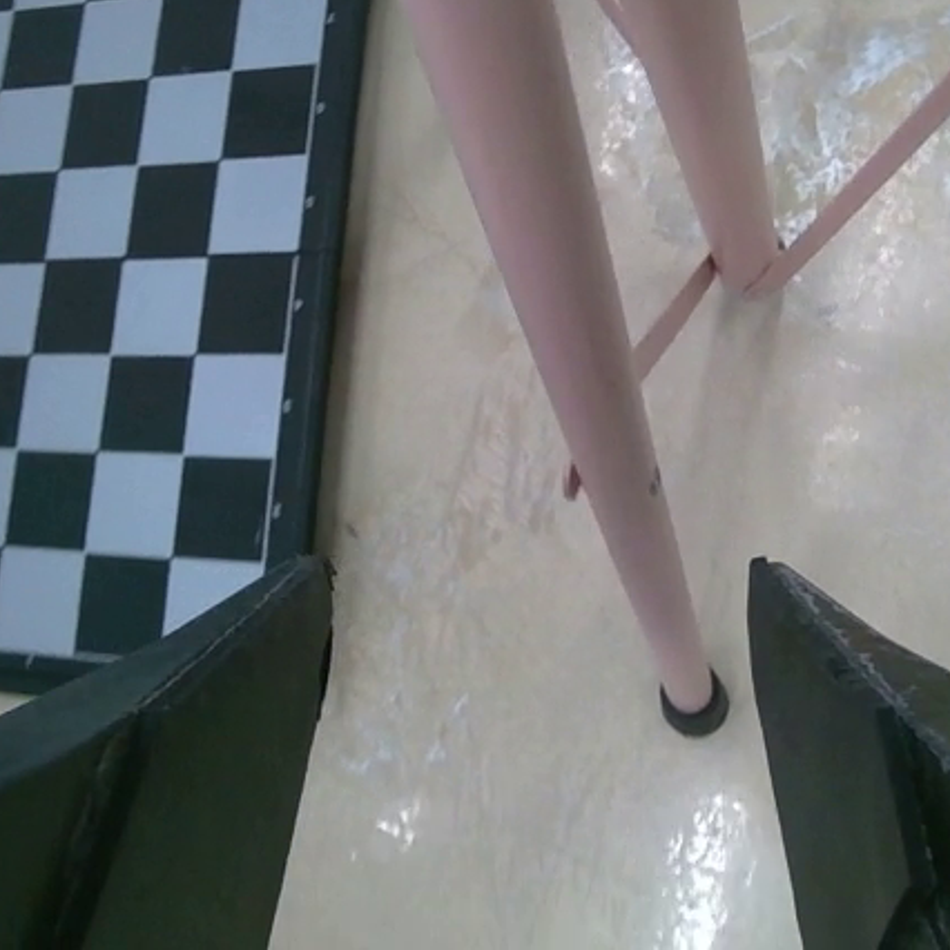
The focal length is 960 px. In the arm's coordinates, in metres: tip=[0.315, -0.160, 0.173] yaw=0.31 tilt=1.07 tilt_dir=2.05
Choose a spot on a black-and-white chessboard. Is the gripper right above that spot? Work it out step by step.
Black-and-white chessboard: at (18, 235)
Going straight down, the gripper lands at: (629, 591)
Offset right in the picture ≈ -0.255 m
Offset up in the picture ≈ 0.137 m
Picture right, in the arm's axes = (cos(yaw), sin(yaw)) = (cos(0.31), sin(0.31)) = (0.952, 0.305)
Picture up, in the arm's axes = (-sin(yaw), cos(yaw)) = (-0.305, 0.952)
Move = offset right × picture right + offset up × picture up = -0.255 × (0.952, 0.305) + 0.137 × (-0.305, 0.952) = (-0.285, 0.053) m
Target = tip + move = (0.315, -0.160) + (-0.285, 0.053) = (0.030, -0.107) m
Length of the move = √((-0.285)² + 0.053²) = 0.290 m
Lined up (within 0.02 m)? 0.290 ≥ 0.02, so no
